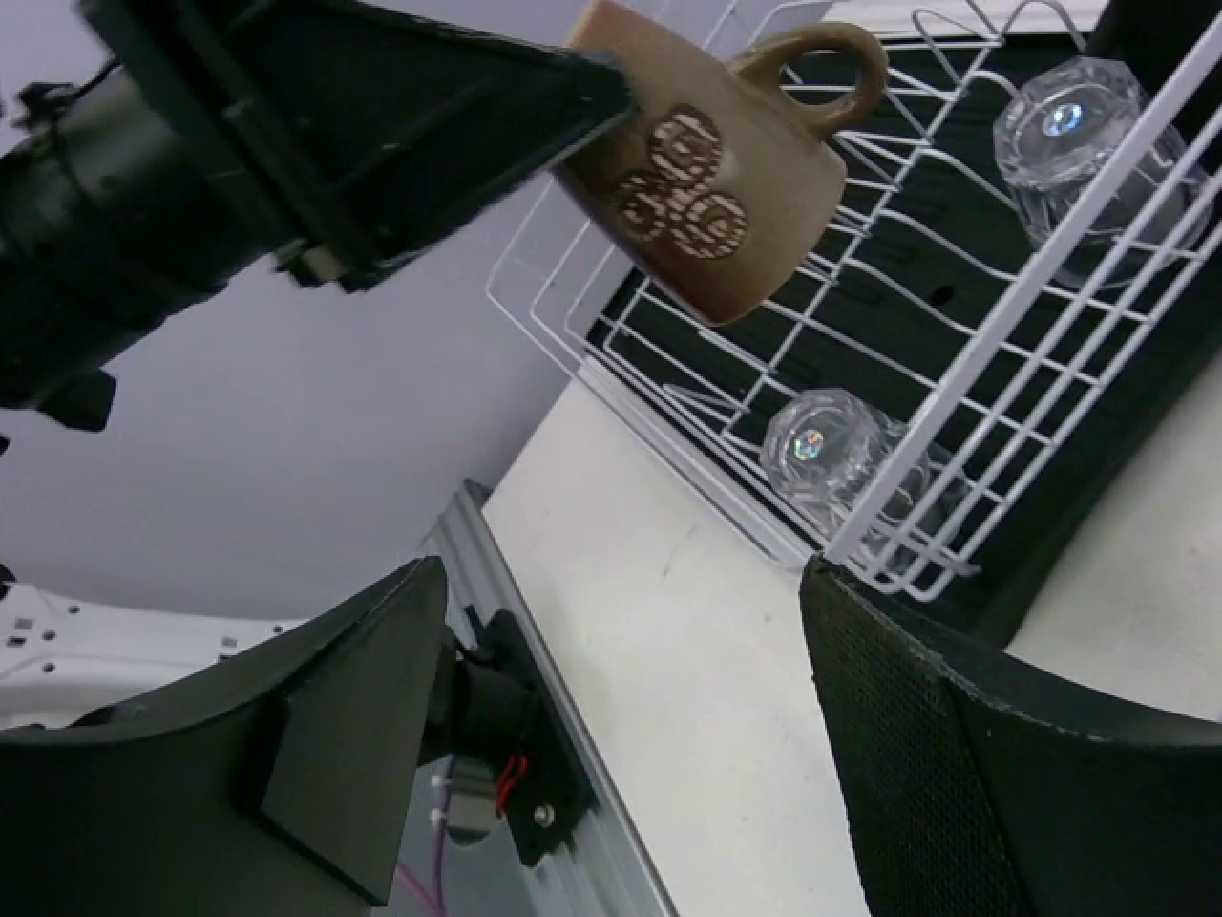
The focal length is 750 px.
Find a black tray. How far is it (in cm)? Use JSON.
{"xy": [986, 602], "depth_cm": 30.0}
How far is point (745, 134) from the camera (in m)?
0.201
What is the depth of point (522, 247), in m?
0.675
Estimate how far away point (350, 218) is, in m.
0.182
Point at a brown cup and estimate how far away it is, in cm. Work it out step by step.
Pixel: (715, 186)
Opposite edges: (577, 153), (845, 180)
Span in the image = sqrt((845 - 577)^2 + (180 - 153)^2) = 269 px
True span: about 7.7 cm
Distance = focal length * true span / span in the image = 750 * 7.7 / 269 = 21.5 cm
